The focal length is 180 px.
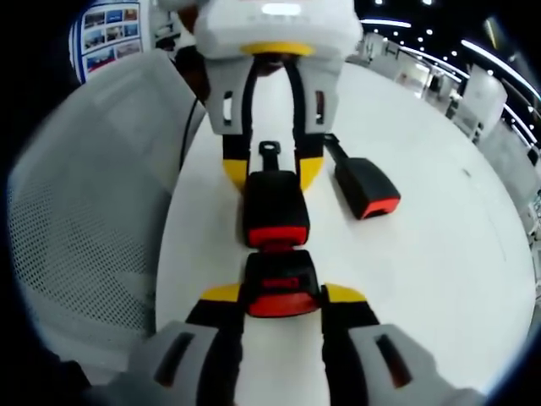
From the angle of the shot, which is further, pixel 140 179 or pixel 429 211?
pixel 429 211

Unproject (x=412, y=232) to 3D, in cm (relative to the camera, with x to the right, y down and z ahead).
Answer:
(15.4, 2.8, 16.0)

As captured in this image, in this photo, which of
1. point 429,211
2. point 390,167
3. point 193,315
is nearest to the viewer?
point 193,315

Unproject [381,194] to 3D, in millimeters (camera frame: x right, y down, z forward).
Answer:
(100, -12, 149)

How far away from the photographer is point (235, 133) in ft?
0.406

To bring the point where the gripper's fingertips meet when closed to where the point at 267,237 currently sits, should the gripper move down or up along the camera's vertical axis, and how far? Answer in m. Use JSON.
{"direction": "up", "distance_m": 0.040}

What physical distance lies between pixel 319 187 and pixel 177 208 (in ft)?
0.516

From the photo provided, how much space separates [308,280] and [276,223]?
46 mm

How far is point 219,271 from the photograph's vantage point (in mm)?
135

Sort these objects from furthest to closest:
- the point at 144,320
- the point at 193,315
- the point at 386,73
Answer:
1. the point at 386,73
2. the point at 144,320
3. the point at 193,315

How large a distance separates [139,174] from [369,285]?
0.258 metres

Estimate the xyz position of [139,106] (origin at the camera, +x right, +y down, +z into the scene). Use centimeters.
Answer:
(-17.4, -12.9, 15.0)

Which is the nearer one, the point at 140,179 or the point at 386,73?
the point at 140,179

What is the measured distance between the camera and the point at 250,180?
0.162 m

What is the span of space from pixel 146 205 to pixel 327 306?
0.655 feet

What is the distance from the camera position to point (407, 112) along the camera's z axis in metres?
0.418

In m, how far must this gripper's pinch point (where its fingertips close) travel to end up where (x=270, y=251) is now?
0.031

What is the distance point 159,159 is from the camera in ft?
0.638

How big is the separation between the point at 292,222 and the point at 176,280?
110mm

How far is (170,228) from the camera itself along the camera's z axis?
156 mm

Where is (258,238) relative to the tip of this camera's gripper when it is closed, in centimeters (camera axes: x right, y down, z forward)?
(-1.8, -3.9, 0.7)

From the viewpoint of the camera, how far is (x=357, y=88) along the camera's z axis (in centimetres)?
49.6

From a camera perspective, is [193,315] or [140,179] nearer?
[193,315]

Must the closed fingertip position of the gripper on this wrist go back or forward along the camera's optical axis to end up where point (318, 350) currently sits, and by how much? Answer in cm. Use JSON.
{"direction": "back", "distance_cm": 2.6}

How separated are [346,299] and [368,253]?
0.081m

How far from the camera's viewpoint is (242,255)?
14.6cm

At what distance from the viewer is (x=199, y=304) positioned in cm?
7.5
